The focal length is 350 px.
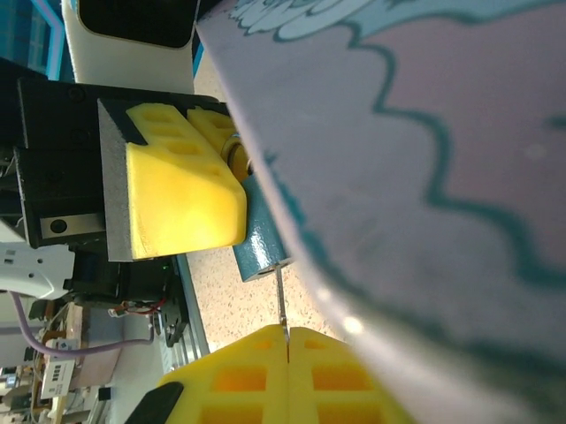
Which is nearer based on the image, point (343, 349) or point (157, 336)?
point (343, 349)

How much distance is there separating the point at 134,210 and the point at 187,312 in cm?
39.7

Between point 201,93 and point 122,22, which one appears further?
point 201,93

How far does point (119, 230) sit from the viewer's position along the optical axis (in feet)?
0.362

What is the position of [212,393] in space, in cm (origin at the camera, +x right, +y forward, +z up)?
(-1.3, 6.1, -3.1)

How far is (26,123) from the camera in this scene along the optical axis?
0.121 metres

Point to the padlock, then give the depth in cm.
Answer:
(258, 241), 9.3 cm

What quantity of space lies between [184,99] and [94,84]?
3.5 centimetres

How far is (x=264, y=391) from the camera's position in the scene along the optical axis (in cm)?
6.1

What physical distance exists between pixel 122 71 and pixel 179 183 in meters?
0.077

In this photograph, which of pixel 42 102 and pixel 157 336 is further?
pixel 157 336

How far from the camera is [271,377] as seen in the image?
0.215 feet

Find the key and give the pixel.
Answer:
(281, 301)

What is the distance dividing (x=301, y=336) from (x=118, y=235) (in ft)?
0.225

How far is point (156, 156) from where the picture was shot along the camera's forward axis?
0.306ft

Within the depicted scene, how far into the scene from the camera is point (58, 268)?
41.3cm

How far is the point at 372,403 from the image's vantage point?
0.192ft

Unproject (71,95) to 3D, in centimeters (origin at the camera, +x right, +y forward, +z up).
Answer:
(-7.8, 12.6, 4.4)

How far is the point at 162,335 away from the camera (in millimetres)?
532
